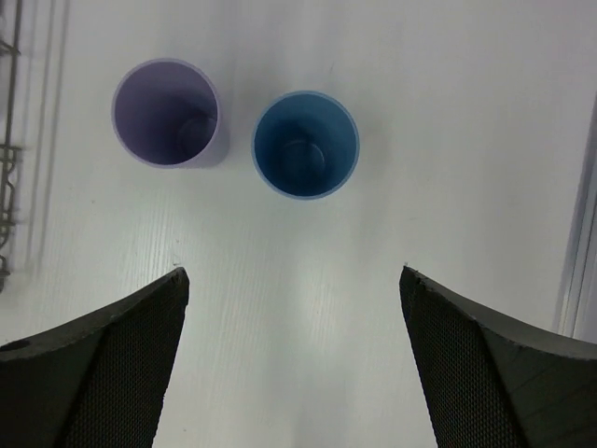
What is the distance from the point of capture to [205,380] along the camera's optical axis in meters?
0.426

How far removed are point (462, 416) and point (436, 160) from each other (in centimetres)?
37.1

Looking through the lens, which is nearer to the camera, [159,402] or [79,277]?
[159,402]

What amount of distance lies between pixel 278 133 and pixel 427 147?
0.589ft

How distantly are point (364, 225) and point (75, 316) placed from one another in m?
0.352

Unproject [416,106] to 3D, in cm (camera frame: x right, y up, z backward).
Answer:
(13.8, 13.6, -41.8)

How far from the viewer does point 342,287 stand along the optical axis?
426 millimetres

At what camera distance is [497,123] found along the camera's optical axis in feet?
1.385

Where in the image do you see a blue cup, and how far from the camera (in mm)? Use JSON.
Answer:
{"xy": [305, 144], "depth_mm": 416}

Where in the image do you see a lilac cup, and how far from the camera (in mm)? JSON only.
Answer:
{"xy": [166, 112], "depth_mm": 360}

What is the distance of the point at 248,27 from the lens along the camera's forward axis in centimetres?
40.8

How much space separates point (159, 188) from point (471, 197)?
0.362 m

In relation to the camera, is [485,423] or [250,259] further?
[250,259]

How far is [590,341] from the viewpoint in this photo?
448 mm

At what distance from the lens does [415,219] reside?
0.425 meters

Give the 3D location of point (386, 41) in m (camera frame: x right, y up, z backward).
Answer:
(0.103, 0.209, -0.414)

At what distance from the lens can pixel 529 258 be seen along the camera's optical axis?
431mm

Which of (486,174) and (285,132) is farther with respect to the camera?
(486,174)

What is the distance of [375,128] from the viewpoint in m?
0.418
